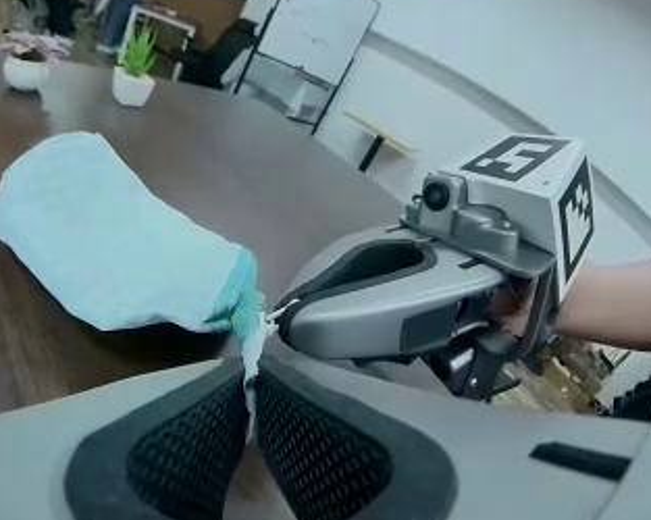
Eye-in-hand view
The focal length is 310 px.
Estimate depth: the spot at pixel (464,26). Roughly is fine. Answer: Roughly 90 inches from the viewpoint.
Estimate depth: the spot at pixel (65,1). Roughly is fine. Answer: Roughly 78 inches from the viewpoint.
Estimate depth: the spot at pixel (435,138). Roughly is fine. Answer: Roughly 109 inches from the viewpoint.
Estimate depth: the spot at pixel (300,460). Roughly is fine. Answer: Roughly 4 inches from the viewpoint.
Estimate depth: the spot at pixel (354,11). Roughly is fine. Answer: Roughly 88 inches from the viewpoint.
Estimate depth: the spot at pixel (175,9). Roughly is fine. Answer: Roughly 131 inches from the viewpoint.
